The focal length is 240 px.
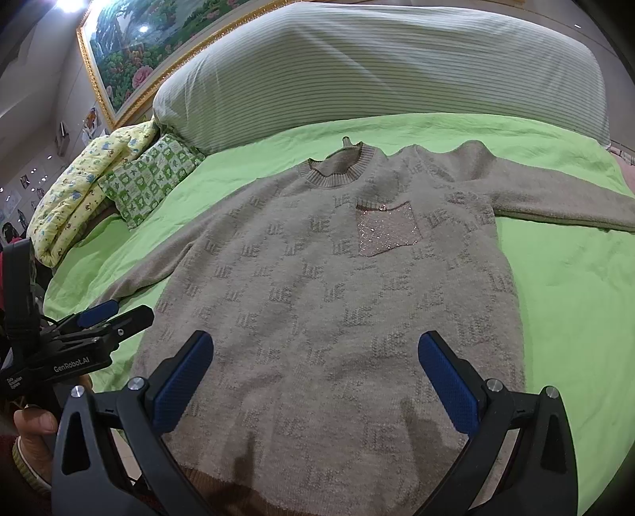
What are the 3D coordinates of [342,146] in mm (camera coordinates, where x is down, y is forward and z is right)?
(-244, 473, 60)

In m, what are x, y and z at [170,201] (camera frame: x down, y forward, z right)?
(-0.180, 0.614, -0.421)

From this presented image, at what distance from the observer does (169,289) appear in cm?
26.5

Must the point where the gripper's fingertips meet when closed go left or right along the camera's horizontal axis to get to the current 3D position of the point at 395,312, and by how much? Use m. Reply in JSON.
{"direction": "right", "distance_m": 0.061}

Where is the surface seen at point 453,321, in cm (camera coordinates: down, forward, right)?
(4.1, 14.5, 9.6)

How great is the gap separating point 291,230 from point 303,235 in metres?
0.022

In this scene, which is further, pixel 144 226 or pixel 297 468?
pixel 144 226

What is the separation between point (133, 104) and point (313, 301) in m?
1.354

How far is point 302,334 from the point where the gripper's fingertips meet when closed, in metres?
0.072

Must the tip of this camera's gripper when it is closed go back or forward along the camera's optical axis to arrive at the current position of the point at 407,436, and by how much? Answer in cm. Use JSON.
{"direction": "back", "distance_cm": 2.3}

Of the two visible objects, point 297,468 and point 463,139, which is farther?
point 463,139

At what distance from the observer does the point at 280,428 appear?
136 mm

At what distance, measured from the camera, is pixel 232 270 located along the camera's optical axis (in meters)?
0.256

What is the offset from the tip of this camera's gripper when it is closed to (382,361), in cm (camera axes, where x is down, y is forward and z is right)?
(3.1, 2.3, 4.6)

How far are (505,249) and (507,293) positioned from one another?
91mm

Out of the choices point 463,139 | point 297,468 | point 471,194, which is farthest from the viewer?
point 463,139

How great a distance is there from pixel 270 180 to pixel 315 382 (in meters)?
0.375

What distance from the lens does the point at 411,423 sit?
0.112 meters

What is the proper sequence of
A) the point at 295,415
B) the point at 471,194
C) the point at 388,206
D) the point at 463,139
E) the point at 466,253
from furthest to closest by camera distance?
the point at 463,139, the point at 388,206, the point at 471,194, the point at 466,253, the point at 295,415

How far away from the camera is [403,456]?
0.324ft

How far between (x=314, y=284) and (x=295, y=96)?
501 mm

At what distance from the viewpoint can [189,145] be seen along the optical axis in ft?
2.232

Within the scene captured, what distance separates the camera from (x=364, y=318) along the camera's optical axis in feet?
0.613

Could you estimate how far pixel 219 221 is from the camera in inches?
12.85

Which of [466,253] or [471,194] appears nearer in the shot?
[466,253]

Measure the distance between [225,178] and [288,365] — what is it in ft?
1.698

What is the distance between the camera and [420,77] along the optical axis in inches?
14.78
